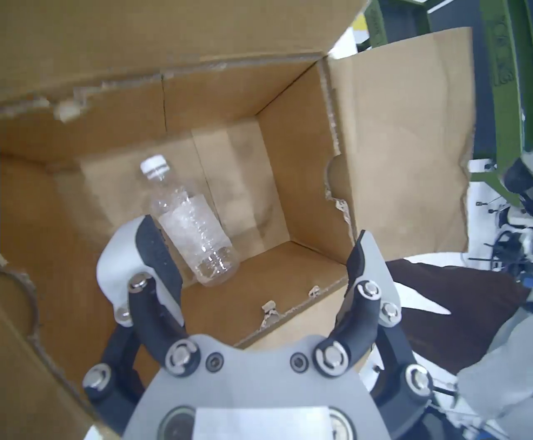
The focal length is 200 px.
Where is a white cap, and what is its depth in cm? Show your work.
Location: (158, 161)
Edges: (141, 168), (166, 160)
Apparent size = √((166 − 141)² + (168 − 160)²) = 26 px
Real size ≈ 3.1 cm
Depth = focal length × real size ÷ apparent size = 200 × 3.1 ÷ 26 = 23.8 cm
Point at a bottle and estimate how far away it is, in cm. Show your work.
Location: (184, 213)
Edges: (146, 159), (228, 278)
Apparent size = √((228 − 146)² + (278 − 159)²) = 145 px
Real size ≈ 18.9 cm
Depth = focal length × real size ÷ apparent size = 200 × 18.9 ÷ 145 = 26.1 cm
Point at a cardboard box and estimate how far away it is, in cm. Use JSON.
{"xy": [302, 151], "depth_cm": 25.4}
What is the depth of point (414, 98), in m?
0.180
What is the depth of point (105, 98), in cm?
13.3
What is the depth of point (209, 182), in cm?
30.4
